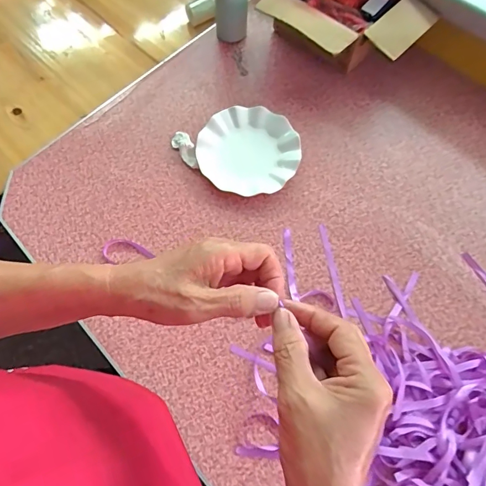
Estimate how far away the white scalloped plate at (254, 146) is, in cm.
72.5
